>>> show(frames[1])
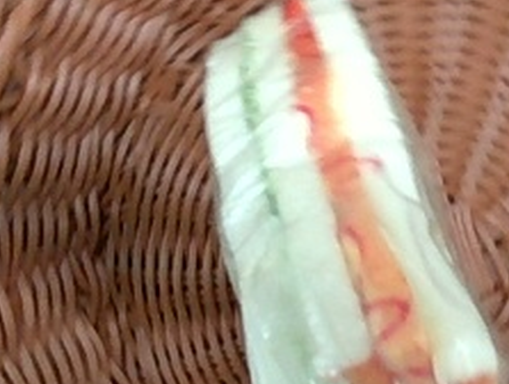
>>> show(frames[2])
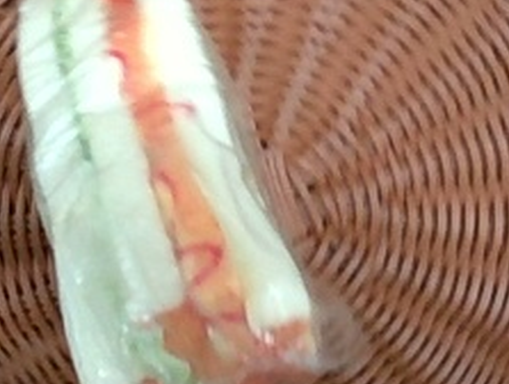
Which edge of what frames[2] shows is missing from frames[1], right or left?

right

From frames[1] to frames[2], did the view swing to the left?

no

